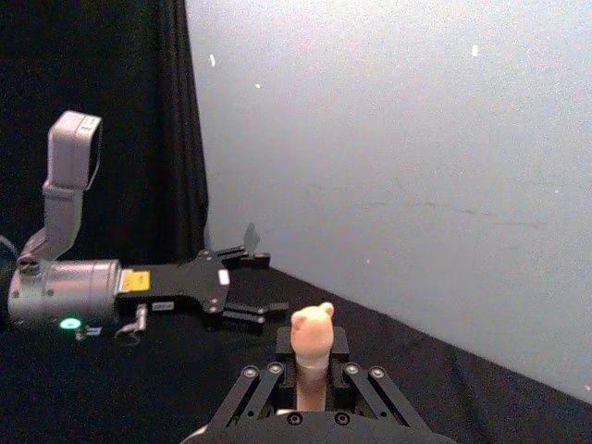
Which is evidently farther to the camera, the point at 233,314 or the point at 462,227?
the point at 462,227

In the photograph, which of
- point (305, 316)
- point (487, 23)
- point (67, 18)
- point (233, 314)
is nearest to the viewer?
point (305, 316)

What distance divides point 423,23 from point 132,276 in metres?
0.439

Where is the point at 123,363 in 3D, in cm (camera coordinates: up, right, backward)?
(-17.4, -21.0, -44.7)

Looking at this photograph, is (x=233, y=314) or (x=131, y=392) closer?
(x=233, y=314)

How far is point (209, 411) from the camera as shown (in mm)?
363

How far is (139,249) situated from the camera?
939 mm

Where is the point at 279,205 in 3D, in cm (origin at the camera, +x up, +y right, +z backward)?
(3.3, -2.8, -72.9)

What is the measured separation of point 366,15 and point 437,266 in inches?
14.19

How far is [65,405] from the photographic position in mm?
376

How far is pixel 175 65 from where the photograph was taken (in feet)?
2.900

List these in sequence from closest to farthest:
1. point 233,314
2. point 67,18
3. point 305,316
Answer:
point 305,316, point 233,314, point 67,18

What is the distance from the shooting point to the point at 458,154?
1.432 feet

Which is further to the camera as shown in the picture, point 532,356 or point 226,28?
point 226,28

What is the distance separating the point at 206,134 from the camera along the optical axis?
0.916 metres

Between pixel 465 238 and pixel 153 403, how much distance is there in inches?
15.83

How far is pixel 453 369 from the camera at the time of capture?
0.418 m

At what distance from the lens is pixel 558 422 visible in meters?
0.337

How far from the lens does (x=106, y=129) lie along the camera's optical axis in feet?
2.803

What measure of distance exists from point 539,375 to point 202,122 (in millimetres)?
841

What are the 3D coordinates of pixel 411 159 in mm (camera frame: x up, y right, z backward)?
(84, 157, -487)

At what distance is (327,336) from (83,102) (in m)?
0.896

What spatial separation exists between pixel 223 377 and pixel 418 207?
1.071 ft
